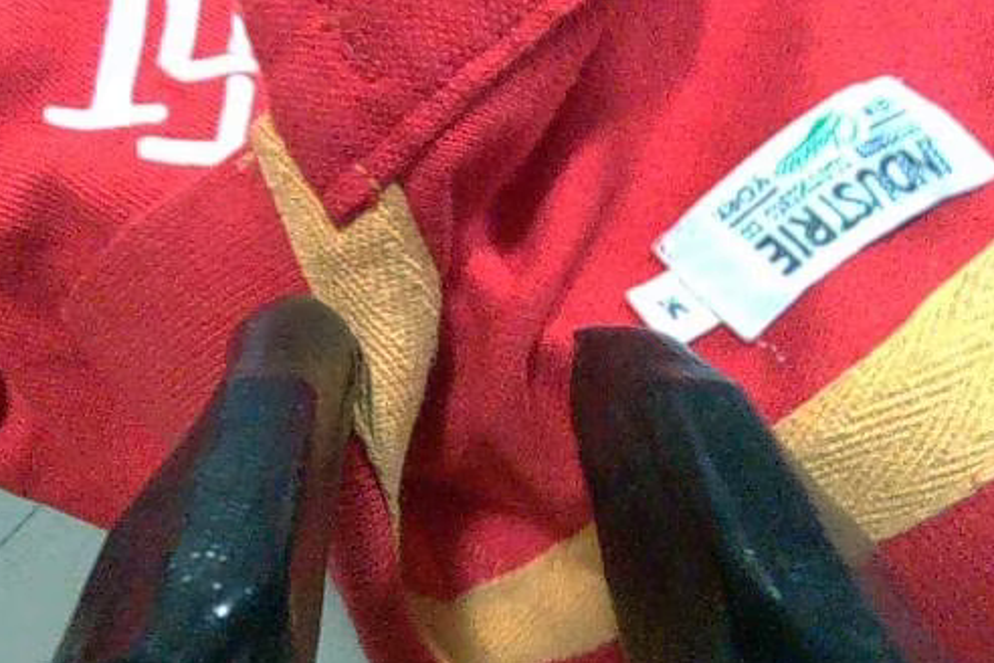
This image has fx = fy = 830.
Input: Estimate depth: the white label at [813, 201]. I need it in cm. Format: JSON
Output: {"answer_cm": 10.6}
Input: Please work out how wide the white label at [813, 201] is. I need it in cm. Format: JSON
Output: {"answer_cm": 1.9}
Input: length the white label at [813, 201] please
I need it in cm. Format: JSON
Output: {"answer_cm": 4.0}
